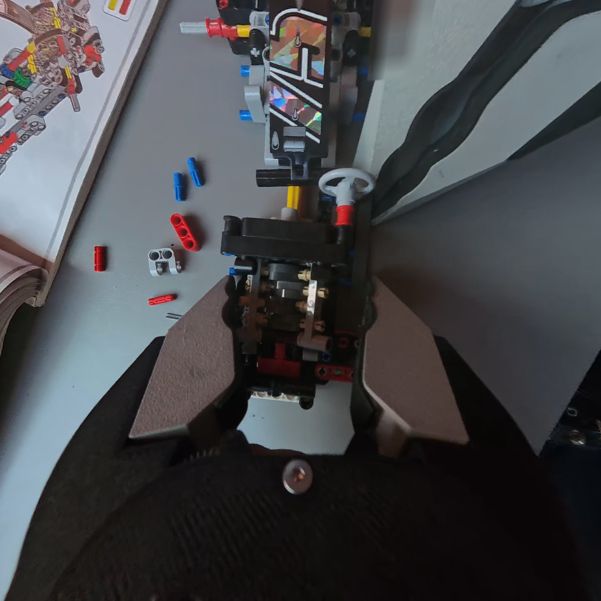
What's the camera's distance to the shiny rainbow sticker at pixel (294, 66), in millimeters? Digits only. 99
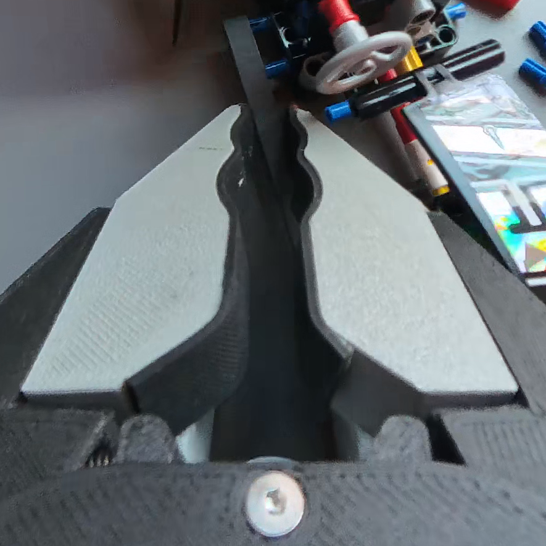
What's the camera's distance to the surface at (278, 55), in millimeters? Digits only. 146
